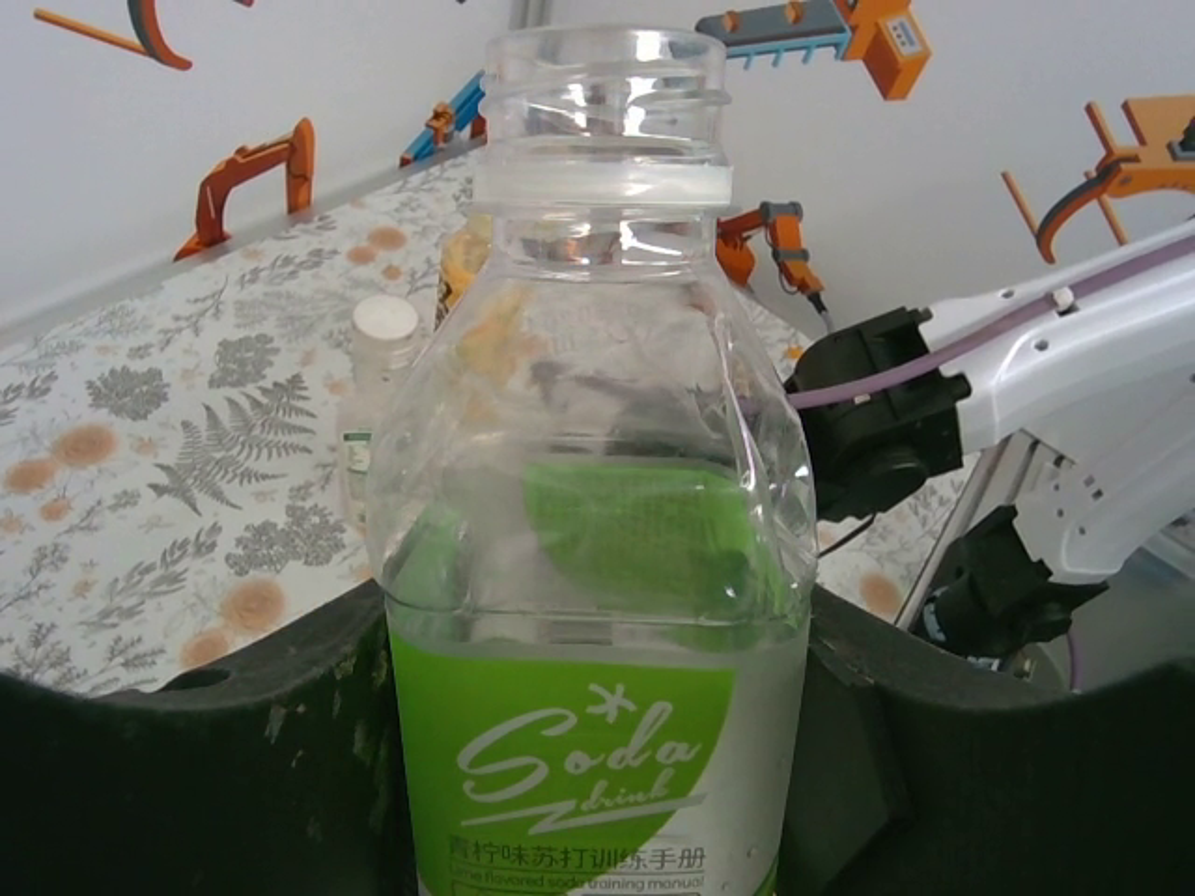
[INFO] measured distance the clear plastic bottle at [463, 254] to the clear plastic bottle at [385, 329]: 4.8 in
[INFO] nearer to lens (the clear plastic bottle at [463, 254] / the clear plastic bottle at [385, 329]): The clear plastic bottle at [385, 329]
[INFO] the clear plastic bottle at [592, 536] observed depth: 3.2 in
